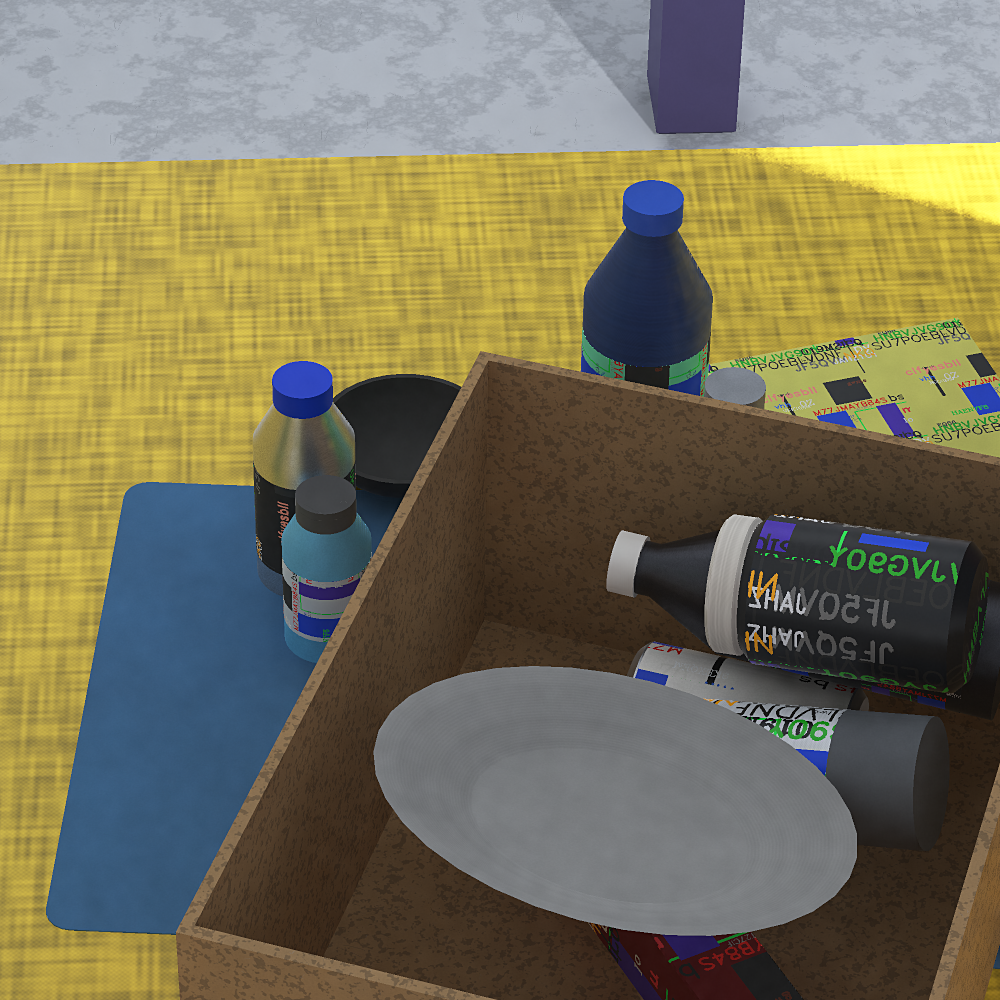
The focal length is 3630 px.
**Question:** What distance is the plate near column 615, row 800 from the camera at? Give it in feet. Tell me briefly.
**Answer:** Close to 5.1 feet.

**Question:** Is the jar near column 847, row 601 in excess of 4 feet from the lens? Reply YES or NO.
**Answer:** YES

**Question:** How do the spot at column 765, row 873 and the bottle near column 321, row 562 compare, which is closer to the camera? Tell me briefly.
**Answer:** The nearer one is the spot at column 765, row 873.

